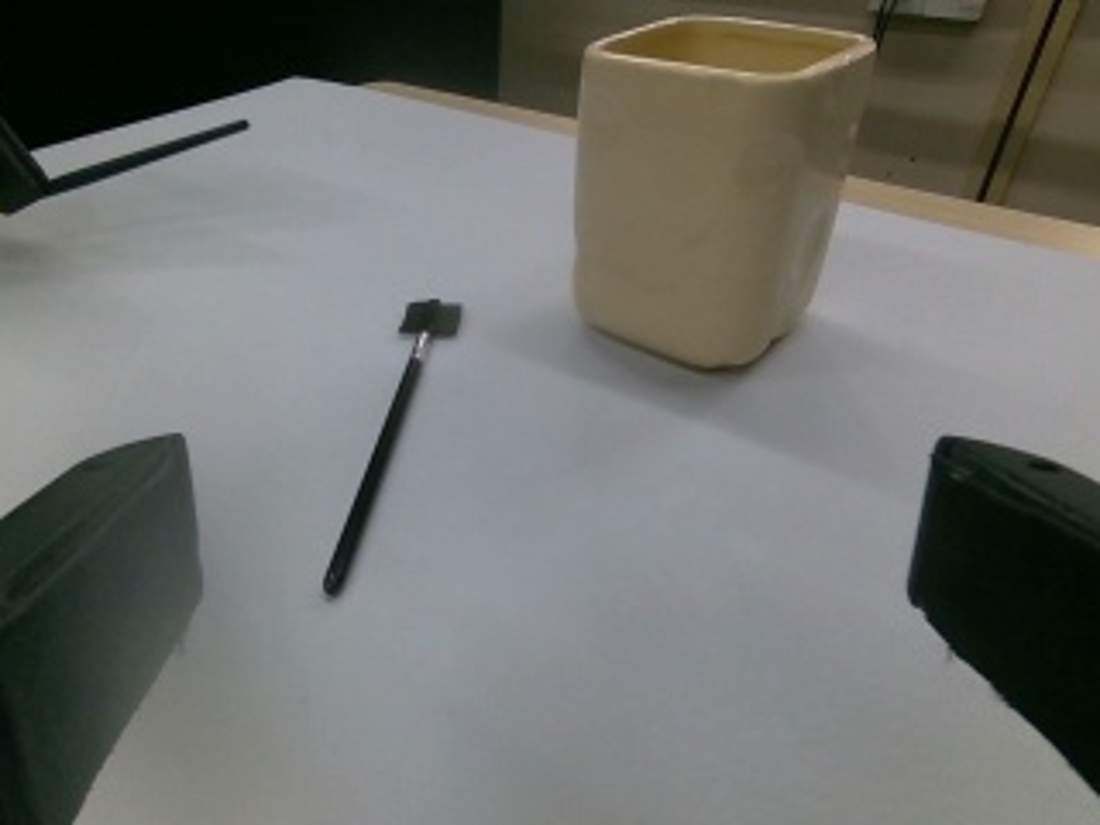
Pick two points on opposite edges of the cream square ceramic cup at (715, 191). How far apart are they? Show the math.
Real size ≈ 9.7 cm
Edge pixels: (574, 173), (836, 208)
Size in the image = √((836 − 574)² + (208 − 173)²) = 264 px
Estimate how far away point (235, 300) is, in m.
0.35
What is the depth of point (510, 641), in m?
0.20
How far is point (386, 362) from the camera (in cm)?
30.2
